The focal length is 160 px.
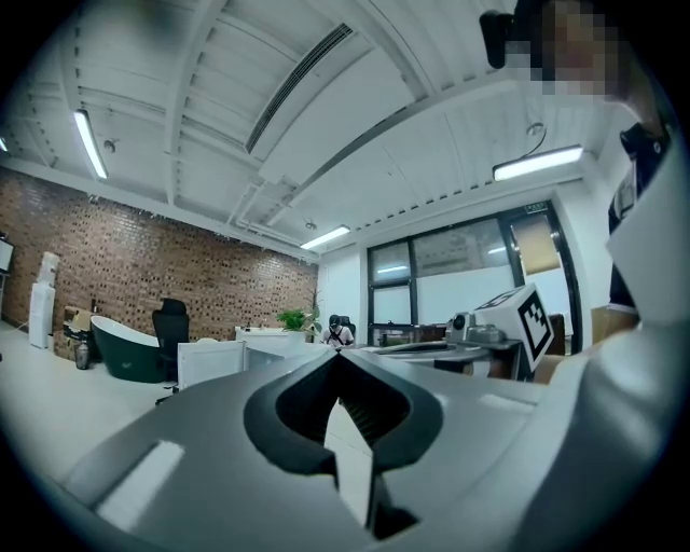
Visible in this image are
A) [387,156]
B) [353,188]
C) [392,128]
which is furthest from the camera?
[353,188]

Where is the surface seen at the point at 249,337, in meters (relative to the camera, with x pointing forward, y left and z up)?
(2.335, 1.481, -1.045)

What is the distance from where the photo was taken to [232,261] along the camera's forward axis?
2704 millimetres

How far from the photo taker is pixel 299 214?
280.6 centimetres

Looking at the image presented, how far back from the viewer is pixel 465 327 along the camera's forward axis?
14.5cm

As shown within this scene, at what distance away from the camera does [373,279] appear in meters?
3.349

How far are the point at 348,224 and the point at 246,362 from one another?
2900 mm

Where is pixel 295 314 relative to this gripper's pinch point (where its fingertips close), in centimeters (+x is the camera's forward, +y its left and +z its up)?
(71.7, 24.7, -16.2)

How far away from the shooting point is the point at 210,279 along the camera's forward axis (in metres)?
2.378

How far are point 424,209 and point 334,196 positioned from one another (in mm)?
1494

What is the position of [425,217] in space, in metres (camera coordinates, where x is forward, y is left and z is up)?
(2.443, -1.391, 0.935)

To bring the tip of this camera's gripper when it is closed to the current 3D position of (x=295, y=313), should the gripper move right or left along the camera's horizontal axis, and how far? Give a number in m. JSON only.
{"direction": "left", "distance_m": 0.249}

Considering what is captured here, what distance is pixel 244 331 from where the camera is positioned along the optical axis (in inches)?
93.37

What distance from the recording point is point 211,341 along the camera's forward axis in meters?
2.030

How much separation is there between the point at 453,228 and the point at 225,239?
13.577ft

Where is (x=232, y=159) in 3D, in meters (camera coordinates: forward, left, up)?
(1.593, 1.389, 1.466)

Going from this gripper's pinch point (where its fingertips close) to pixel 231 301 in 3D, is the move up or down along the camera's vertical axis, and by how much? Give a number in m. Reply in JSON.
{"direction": "down", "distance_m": 0.447}

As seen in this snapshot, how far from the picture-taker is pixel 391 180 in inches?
79.54

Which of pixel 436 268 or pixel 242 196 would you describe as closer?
pixel 242 196

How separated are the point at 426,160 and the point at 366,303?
2.597 meters

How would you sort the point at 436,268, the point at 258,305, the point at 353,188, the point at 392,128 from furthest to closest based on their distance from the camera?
the point at 258,305 > the point at 436,268 > the point at 353,188 > the point at 392,128

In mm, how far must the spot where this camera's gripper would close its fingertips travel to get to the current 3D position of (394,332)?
2996

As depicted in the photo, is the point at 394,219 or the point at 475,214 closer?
the point at 475,214

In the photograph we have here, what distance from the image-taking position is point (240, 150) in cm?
147.9

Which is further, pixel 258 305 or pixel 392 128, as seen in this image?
pixel 258 305

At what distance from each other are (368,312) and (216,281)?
2892 mm

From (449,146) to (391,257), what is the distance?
7.011 feet
